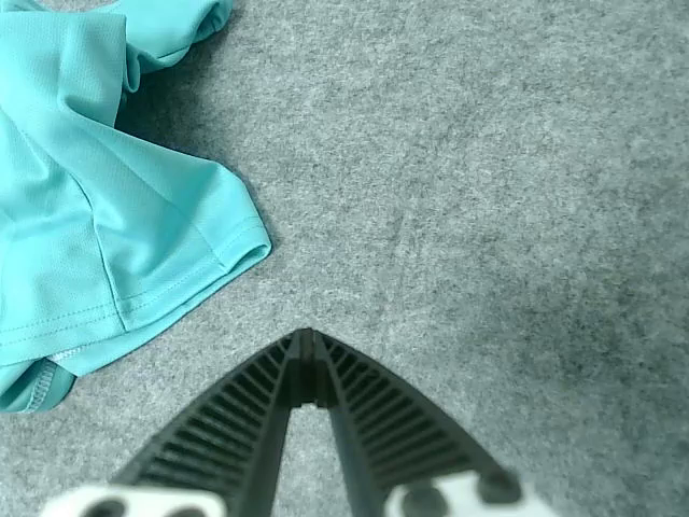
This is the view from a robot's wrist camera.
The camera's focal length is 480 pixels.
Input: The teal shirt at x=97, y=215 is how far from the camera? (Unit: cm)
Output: I'd estimate 24.0 centimetres.
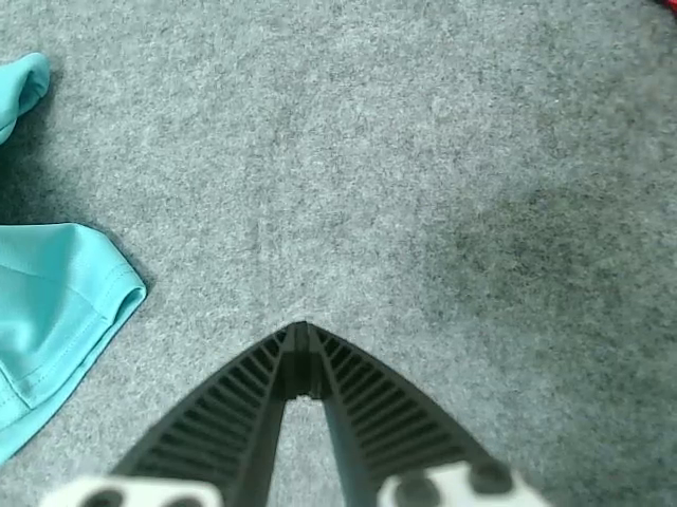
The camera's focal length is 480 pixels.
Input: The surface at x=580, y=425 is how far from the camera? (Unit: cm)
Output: I'd estimate 20.0 centimetres.
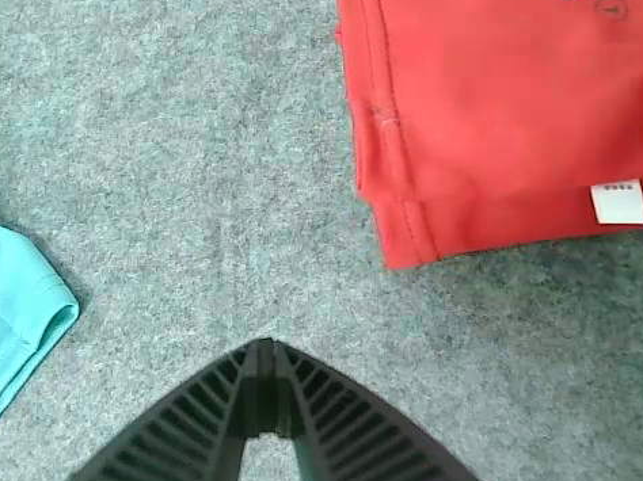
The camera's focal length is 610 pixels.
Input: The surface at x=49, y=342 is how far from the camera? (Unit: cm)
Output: I'd estimate 25.5 centimetres.
